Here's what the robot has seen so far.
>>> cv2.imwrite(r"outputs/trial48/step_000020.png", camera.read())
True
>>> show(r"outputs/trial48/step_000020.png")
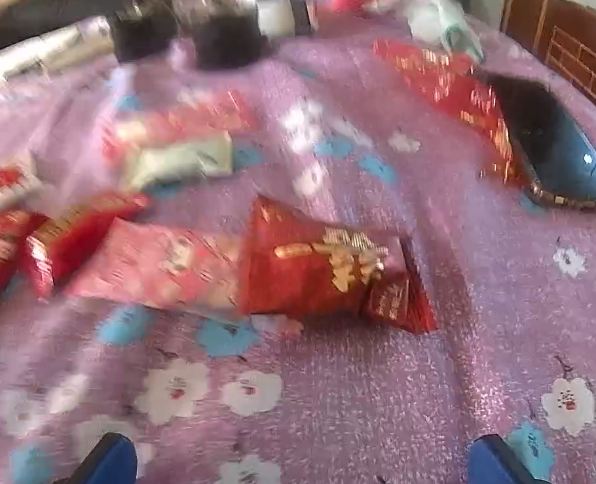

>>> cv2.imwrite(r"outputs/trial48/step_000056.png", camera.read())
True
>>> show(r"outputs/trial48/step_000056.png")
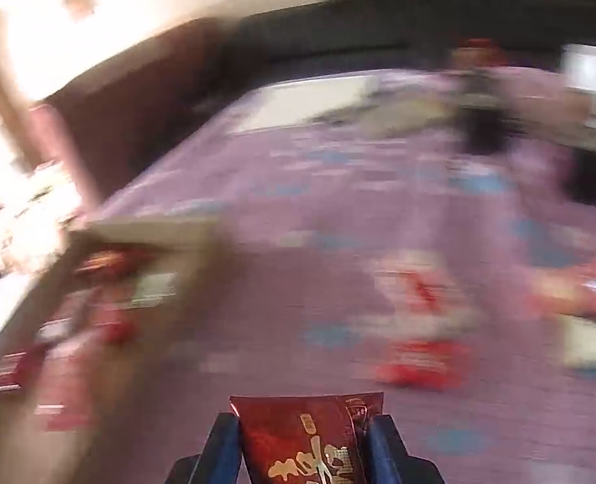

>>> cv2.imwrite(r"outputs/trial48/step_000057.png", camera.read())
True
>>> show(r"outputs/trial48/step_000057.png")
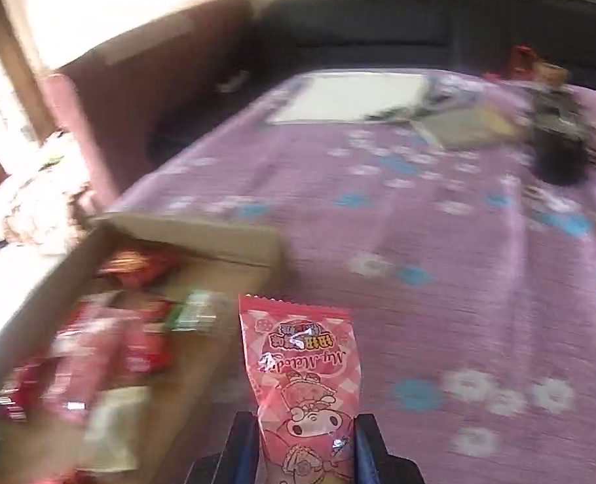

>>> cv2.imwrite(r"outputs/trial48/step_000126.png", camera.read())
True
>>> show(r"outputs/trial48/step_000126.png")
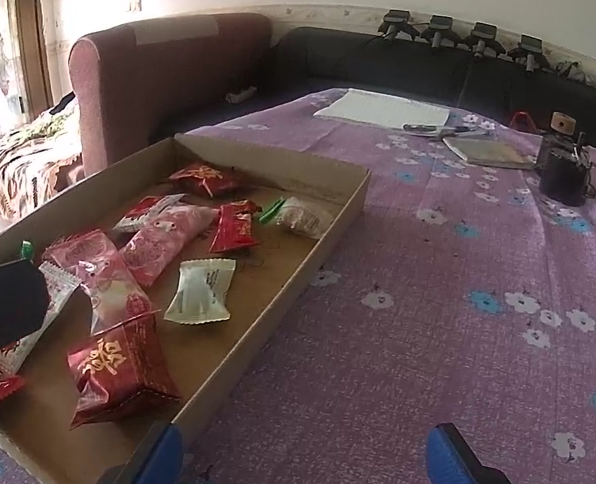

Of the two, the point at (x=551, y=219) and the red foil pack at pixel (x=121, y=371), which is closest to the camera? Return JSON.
{"estimate": "red foil pack at pixel (x=121, y=371)"}

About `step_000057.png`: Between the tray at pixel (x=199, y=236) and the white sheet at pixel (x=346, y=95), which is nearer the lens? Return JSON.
{"estimate": "tray"}

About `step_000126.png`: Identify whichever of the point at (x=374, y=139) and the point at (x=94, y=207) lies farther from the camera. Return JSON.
{"estimate": "point at (x=374, y=139)"}

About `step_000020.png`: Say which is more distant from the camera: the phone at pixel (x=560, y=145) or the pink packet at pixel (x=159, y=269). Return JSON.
{"estimate": "phone"}

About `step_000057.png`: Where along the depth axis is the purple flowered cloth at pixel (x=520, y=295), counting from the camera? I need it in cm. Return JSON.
{"estimate_cm": 23.3}

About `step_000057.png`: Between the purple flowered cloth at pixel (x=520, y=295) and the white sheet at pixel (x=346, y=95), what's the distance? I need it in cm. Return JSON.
{"estimate_cm": 41.3}

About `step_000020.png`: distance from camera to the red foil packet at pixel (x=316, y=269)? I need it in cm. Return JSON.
{"estimate_cm": 13.3}

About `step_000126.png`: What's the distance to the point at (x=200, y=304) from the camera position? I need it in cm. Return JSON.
{"estimate_cm": 20.7}

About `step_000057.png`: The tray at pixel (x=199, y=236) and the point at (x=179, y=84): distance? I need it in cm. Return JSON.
{"estimate_cm": 132.6}

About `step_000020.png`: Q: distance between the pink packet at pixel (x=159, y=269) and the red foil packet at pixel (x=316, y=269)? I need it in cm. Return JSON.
{"estimate_cm": 5.9}

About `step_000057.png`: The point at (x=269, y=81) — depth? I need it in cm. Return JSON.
{"estimate_cm": 159.7}

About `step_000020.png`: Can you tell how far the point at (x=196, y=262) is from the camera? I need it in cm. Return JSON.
{"estimate_cm": 14.7}

